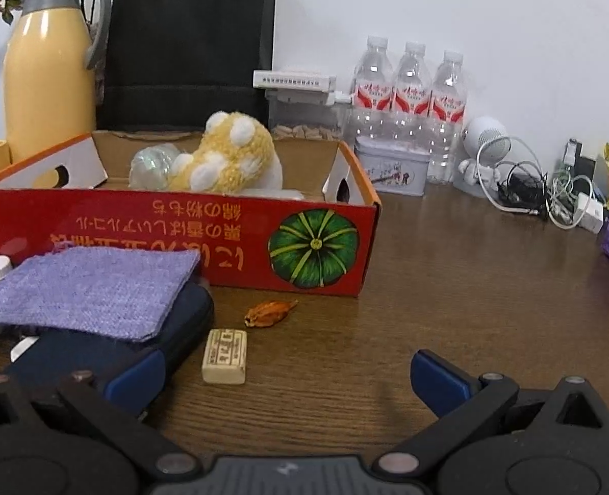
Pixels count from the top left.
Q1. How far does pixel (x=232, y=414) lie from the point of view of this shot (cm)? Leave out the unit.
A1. 16.5

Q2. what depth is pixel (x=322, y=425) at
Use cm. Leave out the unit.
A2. 16.5

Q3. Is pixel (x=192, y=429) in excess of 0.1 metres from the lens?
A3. Yes

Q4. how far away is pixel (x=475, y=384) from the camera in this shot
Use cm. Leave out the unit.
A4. 9.6

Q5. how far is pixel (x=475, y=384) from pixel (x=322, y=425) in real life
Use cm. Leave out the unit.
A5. 9.2

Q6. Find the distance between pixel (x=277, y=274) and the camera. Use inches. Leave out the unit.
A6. 10.1

